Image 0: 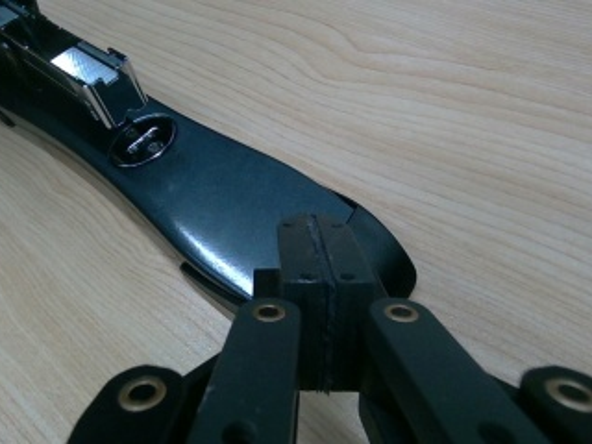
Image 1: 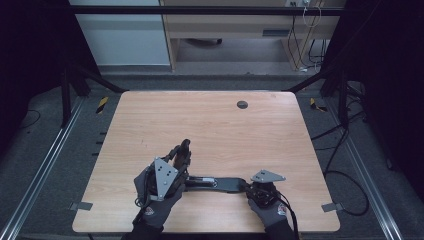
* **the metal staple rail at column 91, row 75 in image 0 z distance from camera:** 12.8 cm
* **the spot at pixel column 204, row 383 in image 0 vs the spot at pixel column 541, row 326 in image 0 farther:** the spot at pixel column 541, row 326 in image 0
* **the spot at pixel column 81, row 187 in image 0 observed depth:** 16.0 cm
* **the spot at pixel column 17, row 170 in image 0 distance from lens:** 16.9 cm
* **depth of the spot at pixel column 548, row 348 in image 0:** 11.2 cm
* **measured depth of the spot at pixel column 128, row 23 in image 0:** 22.9 cm
